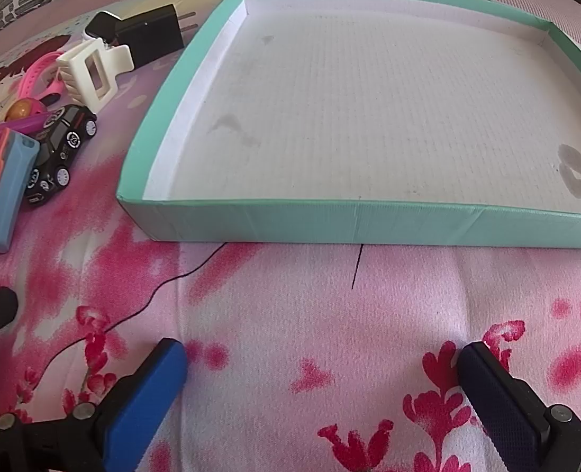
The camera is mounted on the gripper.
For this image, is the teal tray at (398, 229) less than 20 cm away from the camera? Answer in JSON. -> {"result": true}
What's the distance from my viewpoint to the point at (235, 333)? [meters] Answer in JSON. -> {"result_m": 0.109}
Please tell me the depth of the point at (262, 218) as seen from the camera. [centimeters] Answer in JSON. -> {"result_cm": 10.9}
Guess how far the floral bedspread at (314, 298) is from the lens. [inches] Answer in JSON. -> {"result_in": 4.5}
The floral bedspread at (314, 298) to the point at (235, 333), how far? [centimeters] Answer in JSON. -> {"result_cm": 3.0}
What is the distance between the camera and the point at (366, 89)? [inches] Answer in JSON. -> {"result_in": 6.6}
